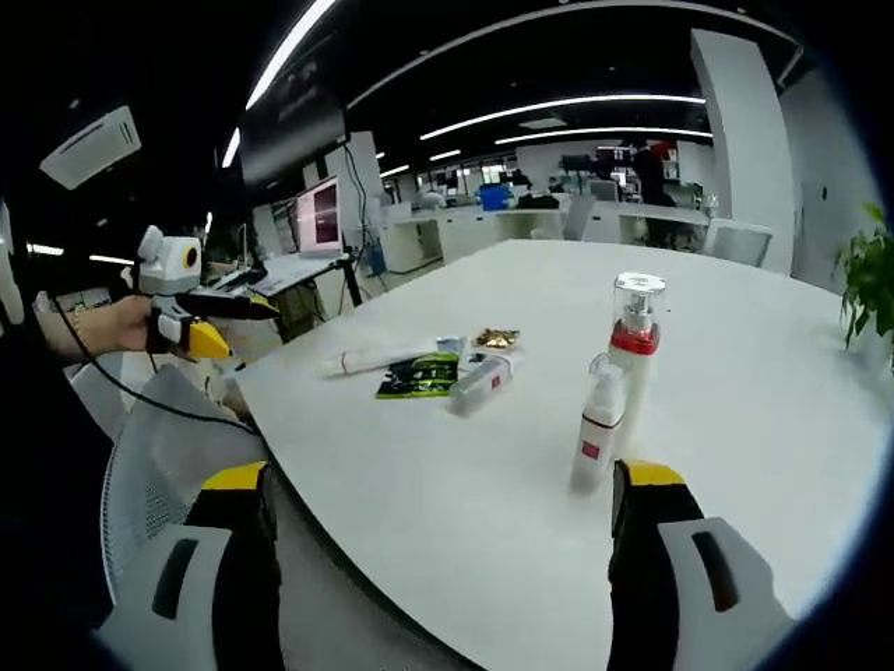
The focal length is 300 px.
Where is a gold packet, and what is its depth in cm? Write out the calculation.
Location: (492, 338)
Edges: (475, 338), (517, 338)
Span in the image = 517 - 475 = 42 px
True span ≈ 7.0 cm
Distance from the camera = focal length · true span / span in the image = 300 · 7.0 / 42 = 50.0 cm
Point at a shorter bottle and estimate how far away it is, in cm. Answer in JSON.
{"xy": [604, 411], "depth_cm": 17.5}
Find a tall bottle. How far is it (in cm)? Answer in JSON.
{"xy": [634, 343], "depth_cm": 18.0}
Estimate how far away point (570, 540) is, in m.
0.176
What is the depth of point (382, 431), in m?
0.339
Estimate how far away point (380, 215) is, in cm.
375.0
